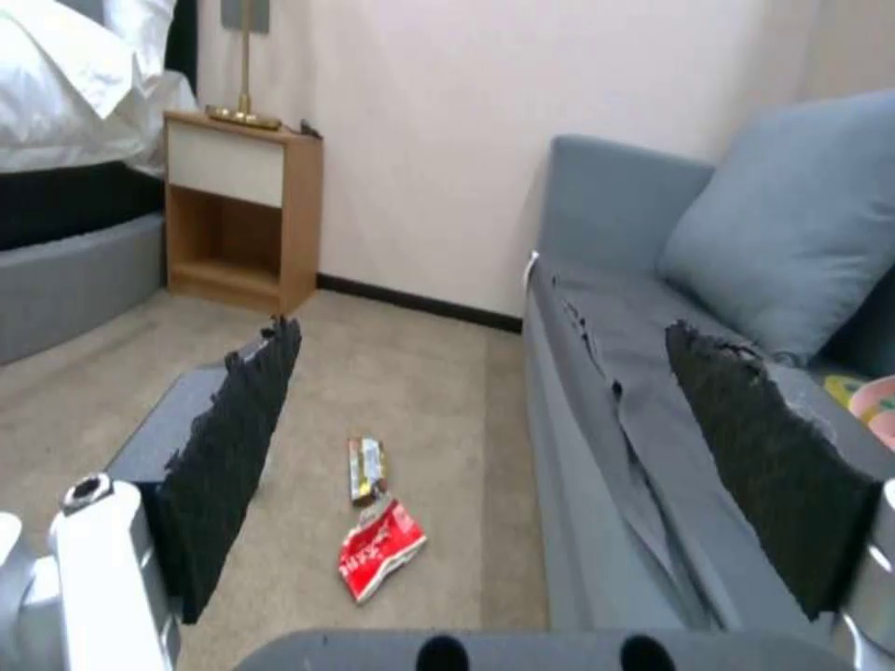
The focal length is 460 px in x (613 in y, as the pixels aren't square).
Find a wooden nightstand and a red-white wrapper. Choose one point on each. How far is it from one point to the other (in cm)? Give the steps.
Wooden nightstand: at (243, 187), depth ~ 141.3 cm
Red-white wrapper: at (387, 537), depth ~ 78.3 cm
Offset in the image plane ~ 81.0 cm
Depth offset = 141.3 - 78.3 = 63.0 cm
Total distance = sqrt(offset in the image plane**2 + depth offset**2) = sqrt(81.0**2 + 63.0**2) = 102.6 cm
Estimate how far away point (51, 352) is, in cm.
109.4
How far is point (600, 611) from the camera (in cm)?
44.3
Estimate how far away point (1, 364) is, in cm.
101.0
